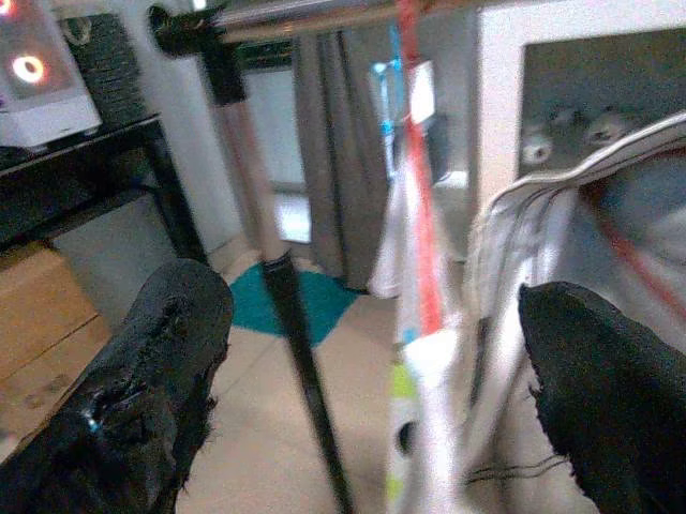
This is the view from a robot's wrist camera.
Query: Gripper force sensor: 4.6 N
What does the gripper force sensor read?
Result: The gripper force sensor reads 4.6 N.
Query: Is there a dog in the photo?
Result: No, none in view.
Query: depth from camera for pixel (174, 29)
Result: 0.256m.
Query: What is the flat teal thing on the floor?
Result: It looks like a mat.
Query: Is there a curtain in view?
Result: Yes, a grey curtain hangs in the background.
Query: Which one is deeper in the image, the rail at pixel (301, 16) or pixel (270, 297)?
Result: Pixel (270, 297).
